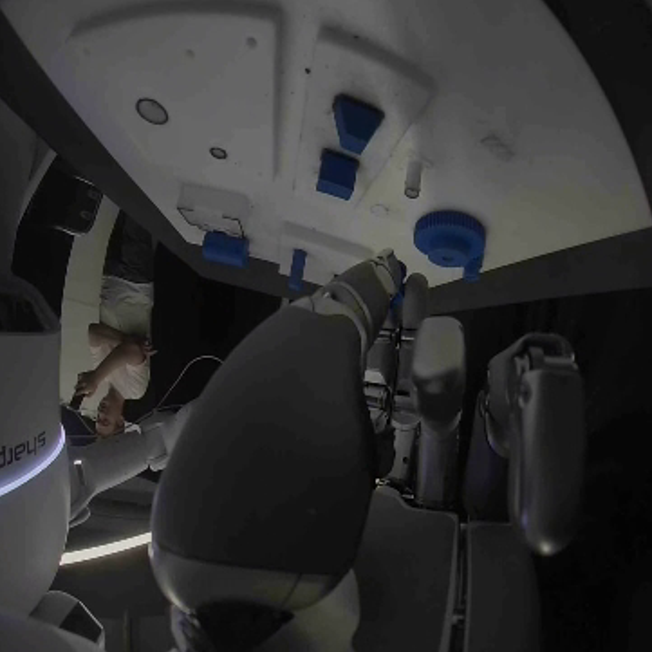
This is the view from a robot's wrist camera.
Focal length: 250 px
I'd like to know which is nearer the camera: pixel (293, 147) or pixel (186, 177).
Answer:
Pixel (293, 147).
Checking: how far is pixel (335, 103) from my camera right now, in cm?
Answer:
9.4 cm.
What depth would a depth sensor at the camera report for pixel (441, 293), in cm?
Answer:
31.7 cm.
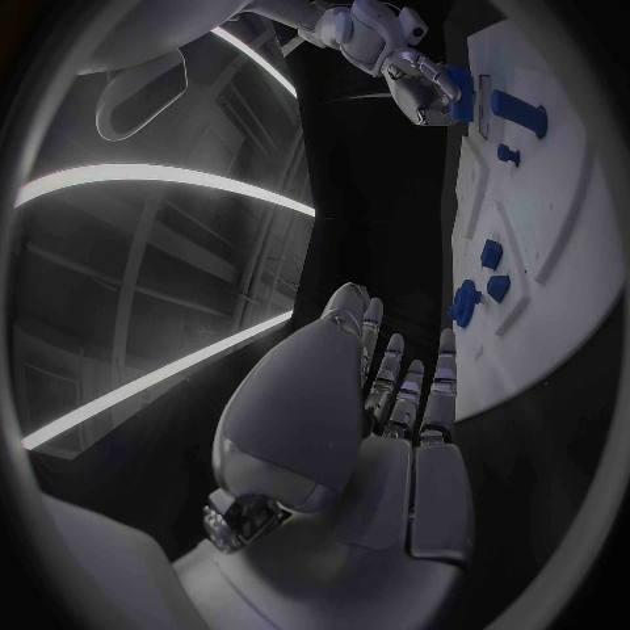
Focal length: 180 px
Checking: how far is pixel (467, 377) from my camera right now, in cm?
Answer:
16.7 cm.
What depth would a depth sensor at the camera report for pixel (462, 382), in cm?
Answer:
17.9 cm.
